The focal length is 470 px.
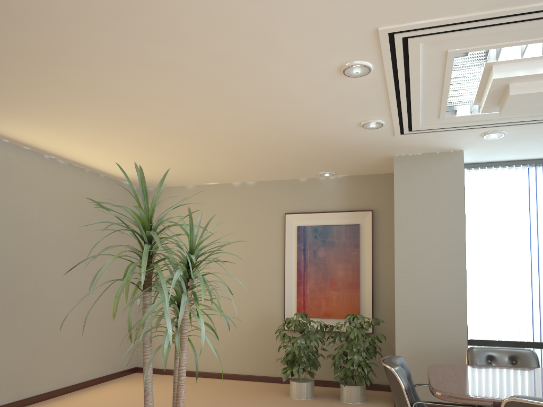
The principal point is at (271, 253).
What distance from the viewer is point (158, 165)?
6307mm

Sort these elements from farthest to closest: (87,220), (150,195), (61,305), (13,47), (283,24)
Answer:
(150,195), (87,220), (61,305), (13,47), (283,24)

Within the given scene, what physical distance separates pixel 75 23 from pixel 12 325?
3760mm

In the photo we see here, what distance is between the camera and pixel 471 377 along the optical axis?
3.62 metres

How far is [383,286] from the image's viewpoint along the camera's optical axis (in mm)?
6544

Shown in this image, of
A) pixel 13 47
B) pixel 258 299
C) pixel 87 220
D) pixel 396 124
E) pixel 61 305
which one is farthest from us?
pixel 258 299

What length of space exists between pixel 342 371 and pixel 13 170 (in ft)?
14.9

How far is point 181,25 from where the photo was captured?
9.44 feet

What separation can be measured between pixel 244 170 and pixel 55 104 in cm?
282

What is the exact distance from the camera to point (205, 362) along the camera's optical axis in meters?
7.28

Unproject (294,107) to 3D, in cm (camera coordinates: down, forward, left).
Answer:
(-131, 419, -21)

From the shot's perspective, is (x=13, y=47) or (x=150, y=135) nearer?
(x=13, y=47)

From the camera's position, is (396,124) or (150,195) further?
(150,195)

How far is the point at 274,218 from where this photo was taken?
23.3ft

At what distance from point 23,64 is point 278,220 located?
4226 millimetres

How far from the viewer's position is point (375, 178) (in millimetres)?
6676

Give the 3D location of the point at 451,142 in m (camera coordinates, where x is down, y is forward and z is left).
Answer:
(-1.23, 5.17, -1.99)

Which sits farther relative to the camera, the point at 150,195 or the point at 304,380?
the point at 150,195

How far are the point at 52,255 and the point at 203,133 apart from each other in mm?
2631

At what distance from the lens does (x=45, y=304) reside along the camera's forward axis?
581 cm

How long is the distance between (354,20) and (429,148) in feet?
9.56

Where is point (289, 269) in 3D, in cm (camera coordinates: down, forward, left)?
(24, 693, -27)

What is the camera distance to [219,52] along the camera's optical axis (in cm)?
321
